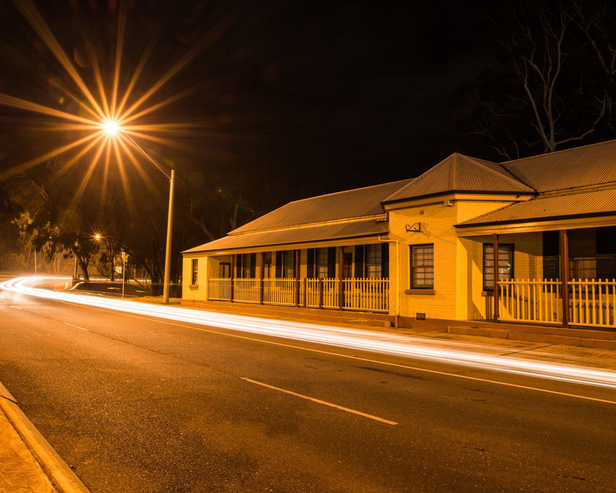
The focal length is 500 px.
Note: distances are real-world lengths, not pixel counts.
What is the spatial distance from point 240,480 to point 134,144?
20.6m

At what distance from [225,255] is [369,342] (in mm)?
17868

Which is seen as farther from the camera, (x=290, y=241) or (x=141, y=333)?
(x=290, y=241)

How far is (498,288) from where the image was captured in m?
15.7

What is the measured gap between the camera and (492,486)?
13.6 ft

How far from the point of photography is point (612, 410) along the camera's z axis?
22.0ft

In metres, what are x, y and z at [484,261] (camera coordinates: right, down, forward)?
(5.94, 0.52, 16.81)

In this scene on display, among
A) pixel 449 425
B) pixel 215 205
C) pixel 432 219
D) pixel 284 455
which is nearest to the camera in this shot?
pixel 284 455

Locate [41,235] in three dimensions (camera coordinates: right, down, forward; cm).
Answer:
(-2859, -116, 5350)

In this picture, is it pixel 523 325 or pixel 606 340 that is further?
pixel 523 325

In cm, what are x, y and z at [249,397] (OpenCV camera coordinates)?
(-83, 214, 705)

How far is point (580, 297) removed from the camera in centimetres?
1294

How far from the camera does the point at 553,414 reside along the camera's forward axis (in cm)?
644

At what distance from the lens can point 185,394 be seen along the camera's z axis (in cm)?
719

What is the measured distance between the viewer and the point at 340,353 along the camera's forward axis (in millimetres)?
11539

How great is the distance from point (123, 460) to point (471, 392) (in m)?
5.22

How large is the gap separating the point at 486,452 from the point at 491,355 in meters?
7.05

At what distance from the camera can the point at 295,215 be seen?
28922 mm

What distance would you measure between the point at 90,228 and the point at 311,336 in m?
41.6

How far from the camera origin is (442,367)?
391 inches

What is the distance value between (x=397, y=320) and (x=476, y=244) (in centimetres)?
381

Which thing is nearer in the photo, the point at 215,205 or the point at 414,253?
the point at 414,253

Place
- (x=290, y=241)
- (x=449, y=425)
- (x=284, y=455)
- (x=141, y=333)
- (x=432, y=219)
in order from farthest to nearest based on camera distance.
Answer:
(x=290, y=241), (x=432, y=219), (x=141, y=333), (x=449, y=425), (x=284, y=455)
